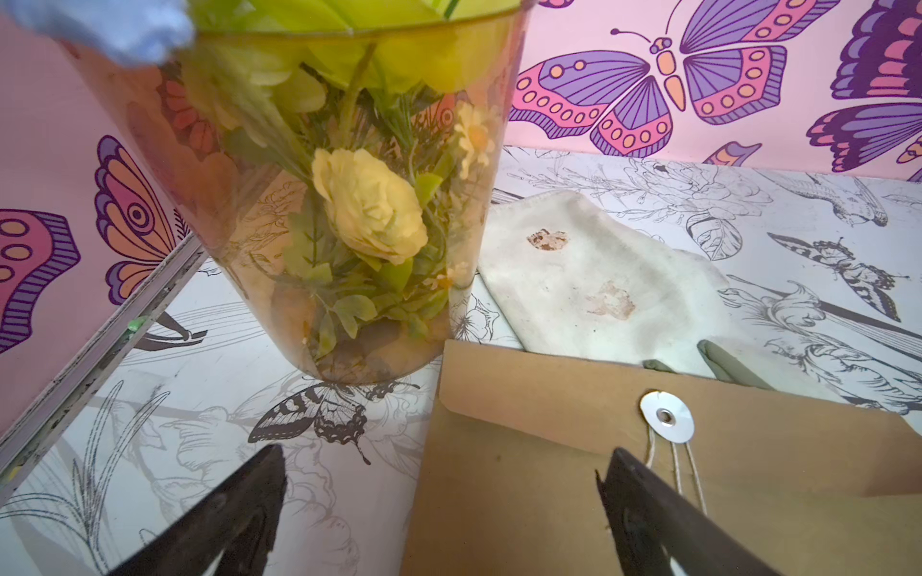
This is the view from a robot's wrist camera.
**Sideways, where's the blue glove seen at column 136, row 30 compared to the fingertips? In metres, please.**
left by 0.045 metres

